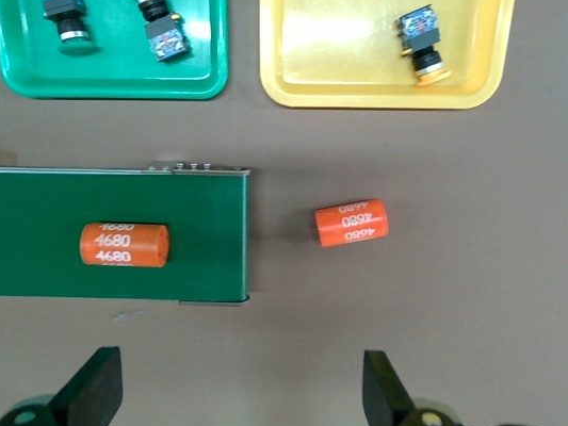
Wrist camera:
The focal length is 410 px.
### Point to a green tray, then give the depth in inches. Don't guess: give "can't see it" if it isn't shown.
(111, 81), 18.4 inches

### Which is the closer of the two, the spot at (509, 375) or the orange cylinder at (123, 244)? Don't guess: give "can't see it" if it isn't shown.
the orange cylinder at (123, 244)

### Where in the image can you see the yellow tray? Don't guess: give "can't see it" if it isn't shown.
(356, 59)

